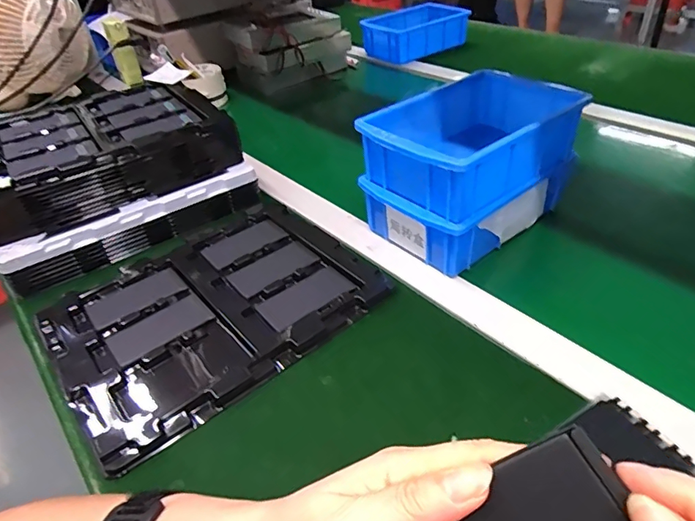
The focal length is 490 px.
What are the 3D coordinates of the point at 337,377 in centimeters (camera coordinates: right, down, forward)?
(-0.8, 9.4, 39.2)

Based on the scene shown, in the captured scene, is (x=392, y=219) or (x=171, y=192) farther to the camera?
(x=171, y=192)

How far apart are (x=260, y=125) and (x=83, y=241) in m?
0.419

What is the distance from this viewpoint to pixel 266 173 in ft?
1.970

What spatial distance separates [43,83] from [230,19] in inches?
14.31

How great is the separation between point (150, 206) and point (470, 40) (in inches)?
32.60

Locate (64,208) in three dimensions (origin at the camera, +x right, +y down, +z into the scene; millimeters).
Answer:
(-296, -54, 506)

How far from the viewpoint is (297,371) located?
1.304 ft

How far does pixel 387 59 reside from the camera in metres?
1.001

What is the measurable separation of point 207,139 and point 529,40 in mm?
751

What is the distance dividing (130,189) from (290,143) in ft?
1.298

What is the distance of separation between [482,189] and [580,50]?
0.708m

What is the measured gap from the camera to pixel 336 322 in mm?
431

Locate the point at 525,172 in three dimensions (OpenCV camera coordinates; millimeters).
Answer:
(169, -84, 462)

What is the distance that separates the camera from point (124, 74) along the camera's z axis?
1.031 metres

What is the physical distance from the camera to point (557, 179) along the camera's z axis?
514 millimetres

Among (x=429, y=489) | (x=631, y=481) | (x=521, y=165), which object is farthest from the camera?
(x=521, y=165)

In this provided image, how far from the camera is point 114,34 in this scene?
3.072 ft

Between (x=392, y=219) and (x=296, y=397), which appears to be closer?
(x=296, y=397)

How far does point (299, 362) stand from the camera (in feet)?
1.325

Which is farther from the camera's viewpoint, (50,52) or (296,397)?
(50,52)

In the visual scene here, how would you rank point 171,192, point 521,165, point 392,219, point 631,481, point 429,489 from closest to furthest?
point 631,481 < point 429,489 < point 521,165 < point 392,219 < point 171,192

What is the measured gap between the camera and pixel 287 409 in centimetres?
37.7
